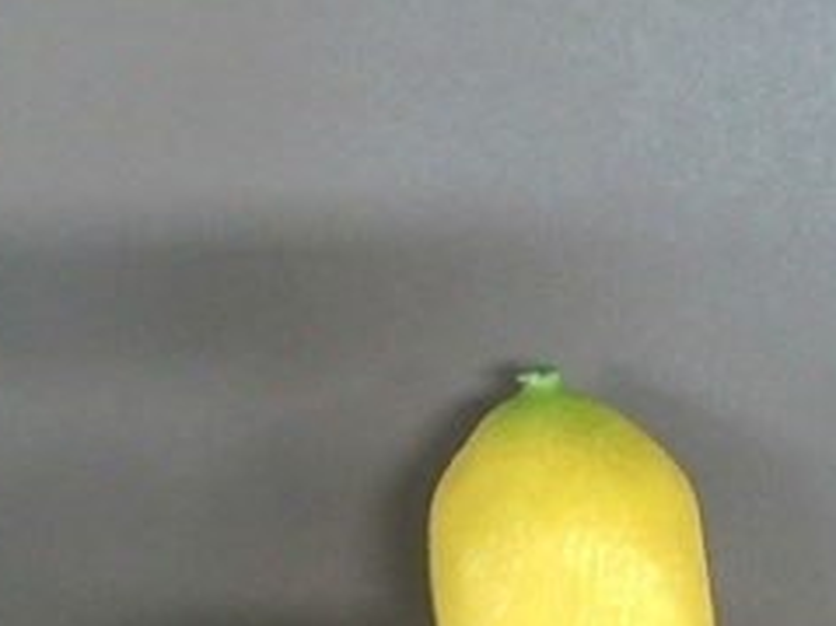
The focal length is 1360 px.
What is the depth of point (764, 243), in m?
0.30
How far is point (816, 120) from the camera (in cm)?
29.4
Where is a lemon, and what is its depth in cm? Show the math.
Location: (575, 592)
Edges: (430, 609), (707, 569)
Span in pixels = √((707 - 430)² + (609 - 569)²) = 280 px
True span ≈ 5.6 cm
Depth = focal length × true span / span in pixels = 1360 × 5.6 / 280 = 27.2 cm
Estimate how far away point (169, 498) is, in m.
0.32
